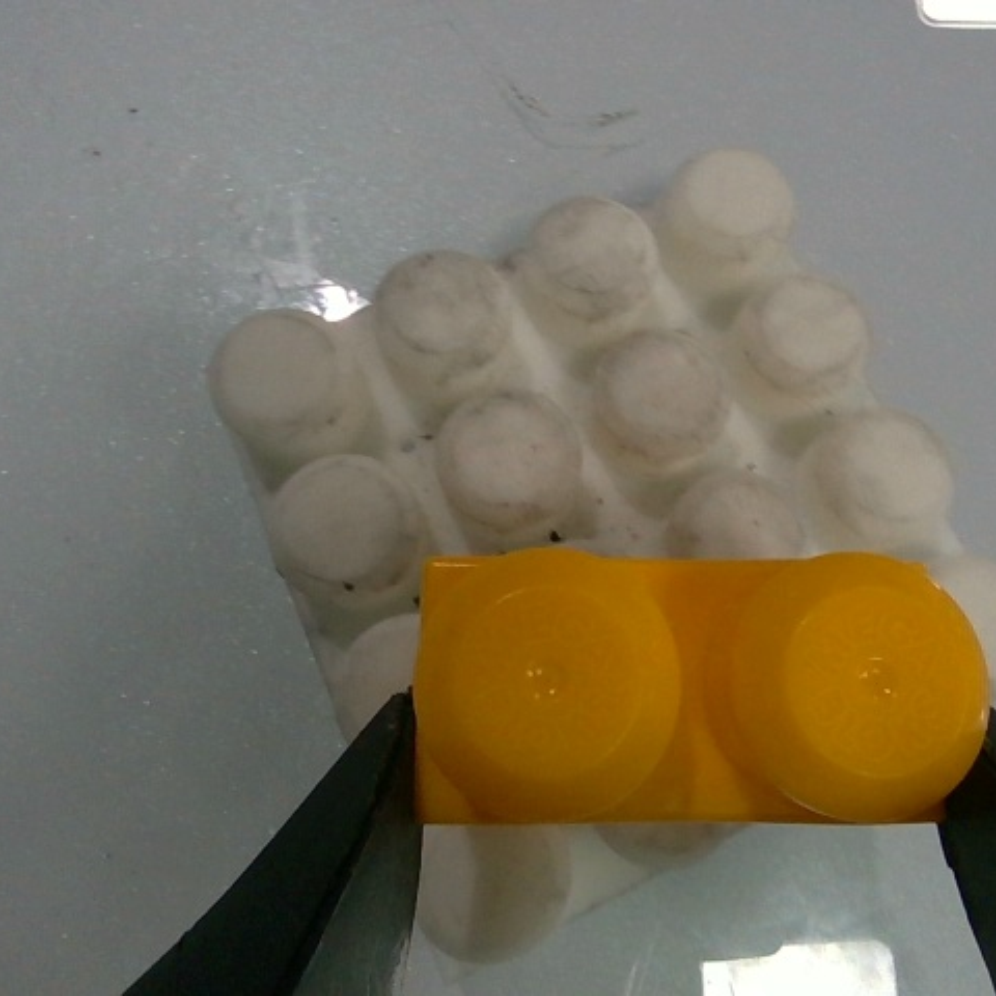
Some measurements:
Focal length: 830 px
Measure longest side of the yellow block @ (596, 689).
around 5.8 cm
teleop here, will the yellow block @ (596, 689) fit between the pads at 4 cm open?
yes
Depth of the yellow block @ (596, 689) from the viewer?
around 8.2 cm
